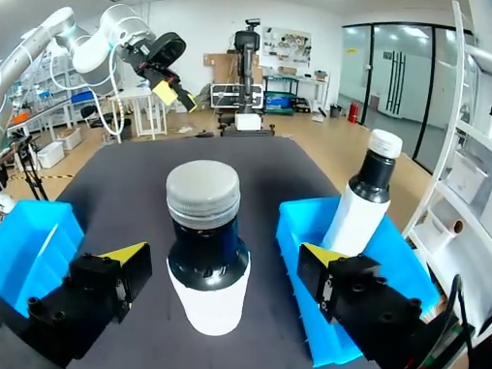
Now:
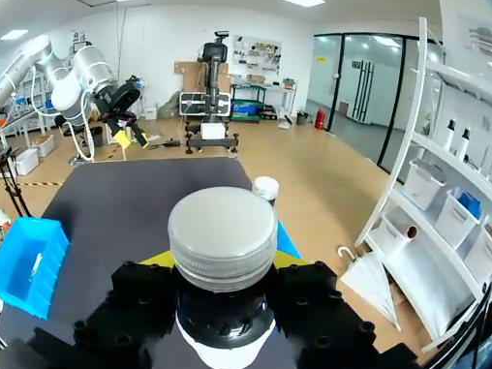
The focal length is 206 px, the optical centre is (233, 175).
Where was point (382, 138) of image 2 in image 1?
[416, 131]
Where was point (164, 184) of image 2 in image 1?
hidden
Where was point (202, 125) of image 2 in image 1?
[237, 116]
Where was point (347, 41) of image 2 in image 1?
[376, 32]
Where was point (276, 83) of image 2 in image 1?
[308, 75]
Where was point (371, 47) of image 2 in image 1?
[400, 39]
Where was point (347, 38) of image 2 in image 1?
[376, 28]
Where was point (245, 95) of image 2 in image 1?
[278, 87]
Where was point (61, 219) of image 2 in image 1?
[74, 202]
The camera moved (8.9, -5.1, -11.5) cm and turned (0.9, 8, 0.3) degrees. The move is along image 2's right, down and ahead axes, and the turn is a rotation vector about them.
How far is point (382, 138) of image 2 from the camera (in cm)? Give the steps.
In image 1: (416, 131)
Lens distortion: too large to triangulate
Depth: about 275.1 cm
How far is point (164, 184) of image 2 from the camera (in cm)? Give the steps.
In image 1: hidden, so can't triangulate
Depth: about 63.3 cm
